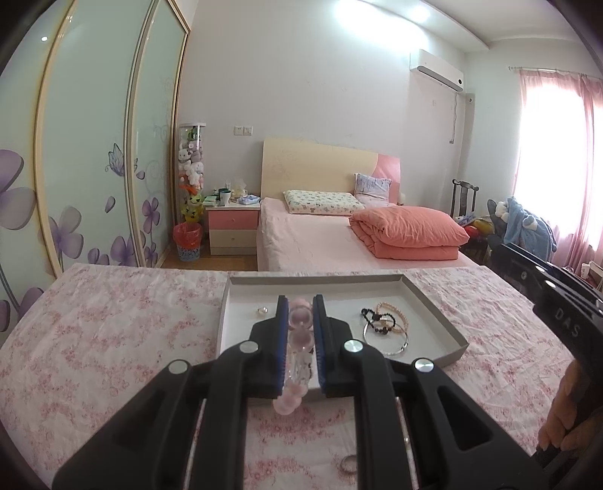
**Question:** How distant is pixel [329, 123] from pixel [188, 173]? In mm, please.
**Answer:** I get 1404mm.

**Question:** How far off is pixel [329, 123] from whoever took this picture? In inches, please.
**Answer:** Its depth is about 80.1in.

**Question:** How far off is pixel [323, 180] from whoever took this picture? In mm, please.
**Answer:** It's about 2178mm away.

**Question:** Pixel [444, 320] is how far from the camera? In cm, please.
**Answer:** I'd say 29.5cm.

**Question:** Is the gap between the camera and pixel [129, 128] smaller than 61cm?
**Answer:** no

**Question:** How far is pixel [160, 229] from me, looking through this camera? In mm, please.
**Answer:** Depth: 1713mm.

